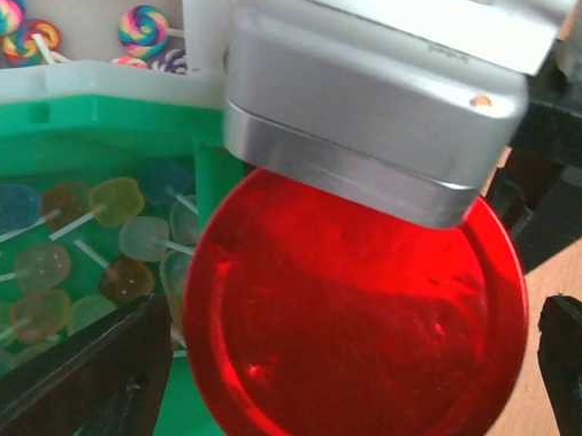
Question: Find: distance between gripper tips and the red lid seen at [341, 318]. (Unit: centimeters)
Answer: 1.2 centimeters

